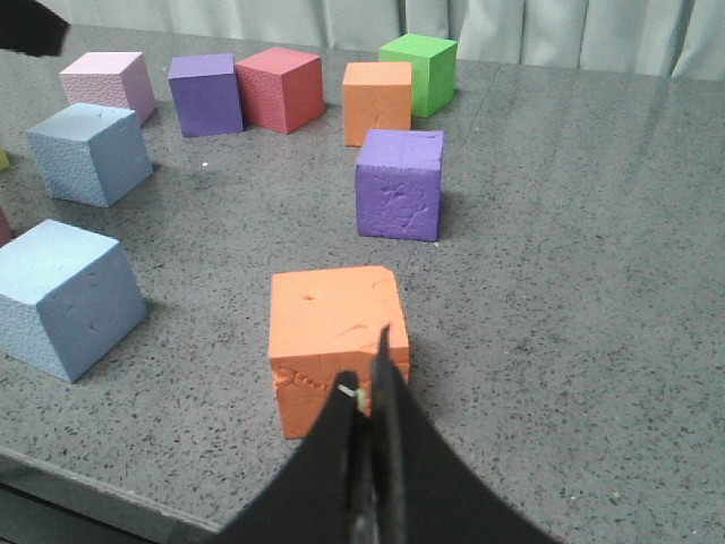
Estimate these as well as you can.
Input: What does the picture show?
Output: A dark gripper reaches toward an orange cube on a speckled grey countertop, with other colourful cubes around it.
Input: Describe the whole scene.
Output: Cubes in orange, purple, light blue, pink, red and green are spread over a speckled dark grey countertop. A dark gripper is at the bottom near an orange cube, and the right side of the counter is mostly empty. A pale surface runs along the back edge.
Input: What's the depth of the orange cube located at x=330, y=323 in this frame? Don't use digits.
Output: twenty-six centimetres
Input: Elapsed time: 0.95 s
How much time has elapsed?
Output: The elapsed time is 0.95 s.
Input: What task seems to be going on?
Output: Picking up or moving coloured cubes.
